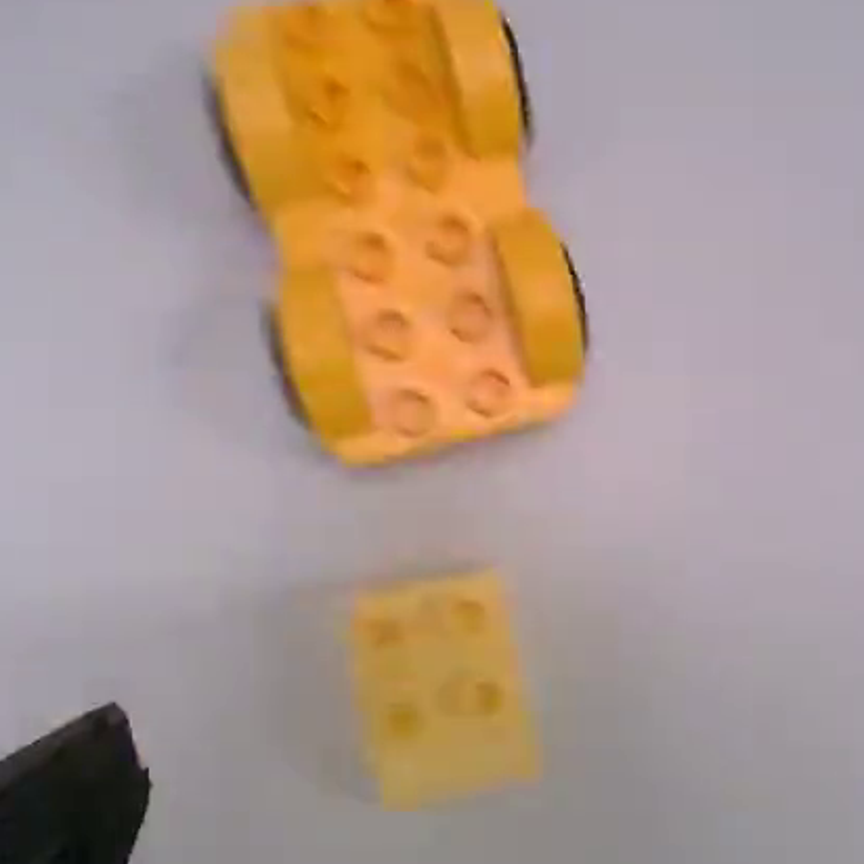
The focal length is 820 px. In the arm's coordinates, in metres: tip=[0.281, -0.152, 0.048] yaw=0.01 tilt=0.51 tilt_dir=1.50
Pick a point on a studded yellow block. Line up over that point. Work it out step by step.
Studded yellow block: pixel (441, 695)
Where the gripper would land: (522, 627)
Gap right in the picture ≈ -0.017 m
Gap up in the picture ≈ -0.010 m
Picture right, in the arm's axes = (cos(yaw), sin(yaw)) = (cos(0.01), sin(0.01)) = (1.000, 0.010)
Picture up, in the arm's axes = (-sin(yaw), cos(yaw)) = (-0.010, 1.000)
Move = gap right × picture right + gap up × picture up = -0.017 × (1.000, 0.010) + (-0.010) × (-0.010, 1.000) = (-0.017, -0.010) m
Target = tip + move = (0.281, -0.152) + (-0.017, -0.010) = (0.264, -0.162) m
Length of the move = √((-0.017)² + (-0.010)²) = 0.01972 m
Already lined up (within 0.02 m)? 0.01972 < 0.02, so yes
